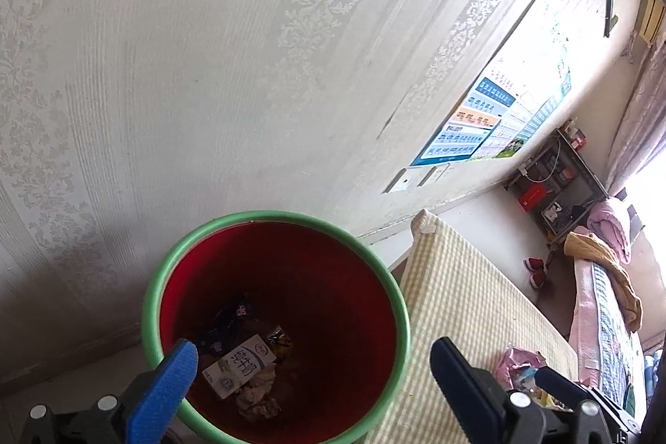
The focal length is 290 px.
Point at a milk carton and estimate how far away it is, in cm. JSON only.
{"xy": [239, 371], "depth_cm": 39.3}
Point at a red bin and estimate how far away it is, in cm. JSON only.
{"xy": [156, 302], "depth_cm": 19.9}
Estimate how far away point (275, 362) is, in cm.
42.5
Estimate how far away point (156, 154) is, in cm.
24.4
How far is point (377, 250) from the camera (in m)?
1.017
